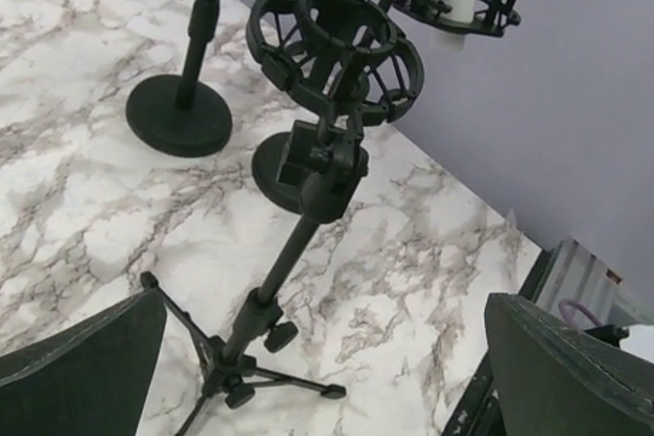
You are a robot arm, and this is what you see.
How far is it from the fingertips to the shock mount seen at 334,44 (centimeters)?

Close to 15.5 cm.

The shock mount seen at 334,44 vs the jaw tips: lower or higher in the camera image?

The shock mount seen at 334,44 is higher in the camera image.

